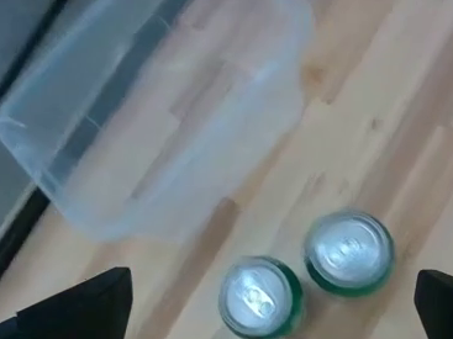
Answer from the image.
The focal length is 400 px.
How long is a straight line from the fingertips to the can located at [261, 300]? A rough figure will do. 0.18 m
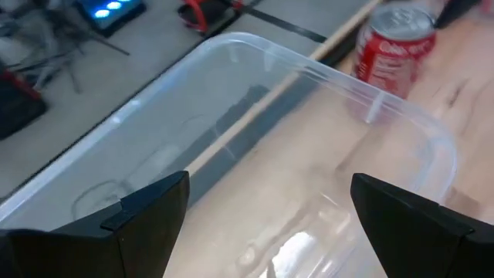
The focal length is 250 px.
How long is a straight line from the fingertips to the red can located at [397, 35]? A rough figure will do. 0.19 m
